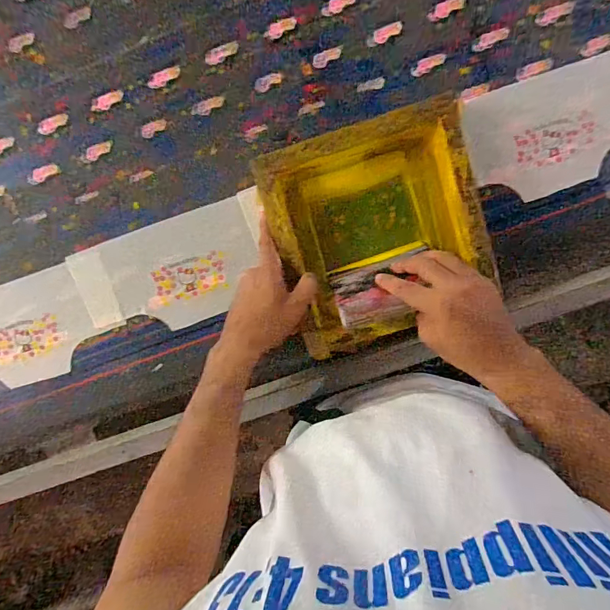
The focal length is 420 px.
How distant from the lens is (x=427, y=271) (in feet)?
1.433

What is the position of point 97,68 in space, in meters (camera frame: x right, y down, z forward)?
(-0.261, -0.298, 0.525)

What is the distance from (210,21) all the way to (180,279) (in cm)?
31.5

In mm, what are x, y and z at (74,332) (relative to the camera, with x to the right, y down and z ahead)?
(-313, 37, 568)

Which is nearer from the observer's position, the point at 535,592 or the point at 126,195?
the point at 535,592

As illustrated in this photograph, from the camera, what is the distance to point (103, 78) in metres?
0.526

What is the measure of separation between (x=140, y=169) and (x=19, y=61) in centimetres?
20.6

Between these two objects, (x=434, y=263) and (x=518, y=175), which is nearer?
(x=434, y=263)

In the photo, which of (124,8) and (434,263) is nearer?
(434,263)

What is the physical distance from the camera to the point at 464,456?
1.030 feet

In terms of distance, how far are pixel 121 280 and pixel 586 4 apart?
65.9cm

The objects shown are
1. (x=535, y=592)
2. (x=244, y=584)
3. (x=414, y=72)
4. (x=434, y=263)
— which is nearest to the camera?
(x=535, y=592)

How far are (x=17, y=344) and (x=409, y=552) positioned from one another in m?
0.565

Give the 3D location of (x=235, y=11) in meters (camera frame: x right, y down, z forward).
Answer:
(-0.084, -0.353, 0.502)

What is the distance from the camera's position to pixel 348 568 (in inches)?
9.43

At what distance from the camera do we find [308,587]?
228 mm

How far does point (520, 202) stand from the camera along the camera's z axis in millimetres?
523

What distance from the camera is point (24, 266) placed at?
1.810 ft

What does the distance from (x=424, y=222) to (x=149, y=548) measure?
1.510 feet

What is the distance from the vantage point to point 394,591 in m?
0.218

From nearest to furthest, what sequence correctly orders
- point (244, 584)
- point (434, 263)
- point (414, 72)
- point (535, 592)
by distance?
point (535, 592) → point (244, 584) → point (434, 263) → point (414, 72)

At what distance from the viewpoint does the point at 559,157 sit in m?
0.508

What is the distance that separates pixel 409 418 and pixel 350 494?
108 millimetres
